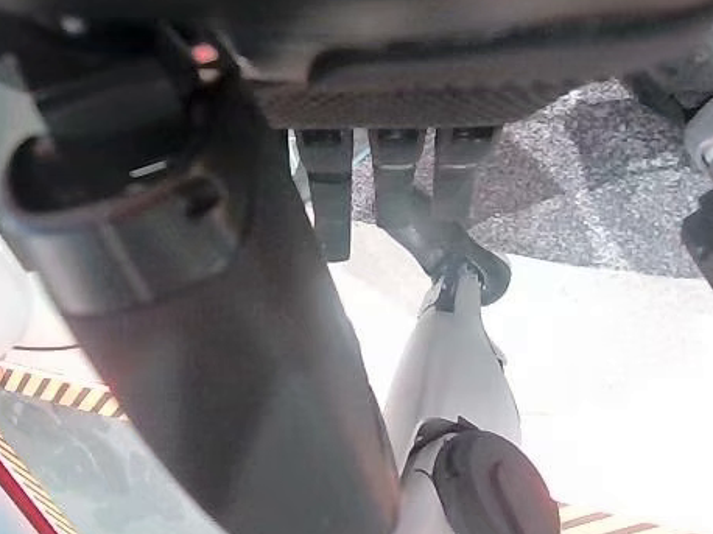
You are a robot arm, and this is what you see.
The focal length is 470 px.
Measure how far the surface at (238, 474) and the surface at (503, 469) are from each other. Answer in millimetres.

Roughly 249 mm.

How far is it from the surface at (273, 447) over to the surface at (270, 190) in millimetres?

roughly 40 mm

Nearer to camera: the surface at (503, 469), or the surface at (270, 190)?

The surface at (270, 190), I think.

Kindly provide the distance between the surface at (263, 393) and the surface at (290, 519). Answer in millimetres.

Close to 28 mm.

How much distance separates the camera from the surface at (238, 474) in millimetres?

Somewhere near 74 mm.

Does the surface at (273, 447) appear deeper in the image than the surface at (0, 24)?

Yep

